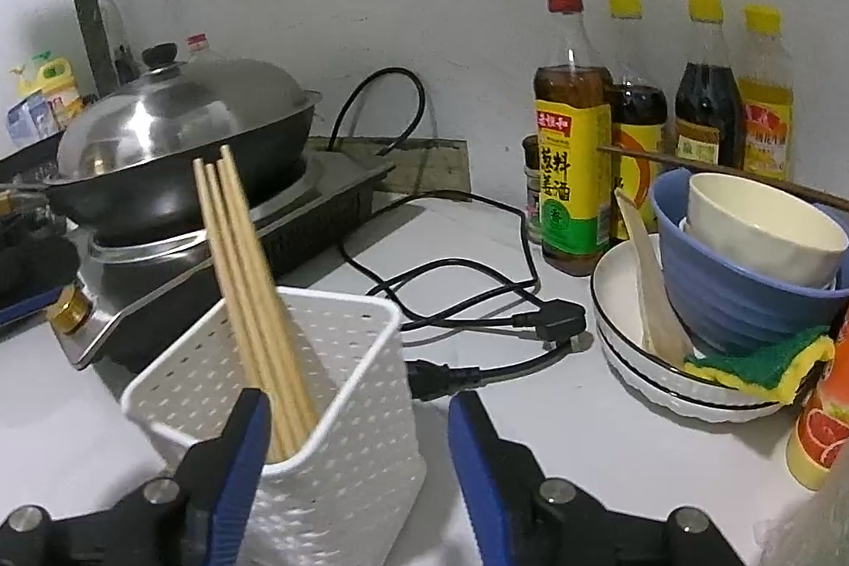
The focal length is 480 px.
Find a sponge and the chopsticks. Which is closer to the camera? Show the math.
Sponge: pixel (759, 361), depth: about 17.5 cm
Chopsticks: pixel (257, 299), depth: about 23.4 cm
Comparison: 17.5 < 23.4
Closer to the camera: sponge
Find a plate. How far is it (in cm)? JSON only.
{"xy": [628, 369], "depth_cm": 24.9}
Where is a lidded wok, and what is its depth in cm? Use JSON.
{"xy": [187, 144], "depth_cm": 38.6}
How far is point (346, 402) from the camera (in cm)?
16.6
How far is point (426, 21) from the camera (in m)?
0.51
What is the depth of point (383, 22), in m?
0.55
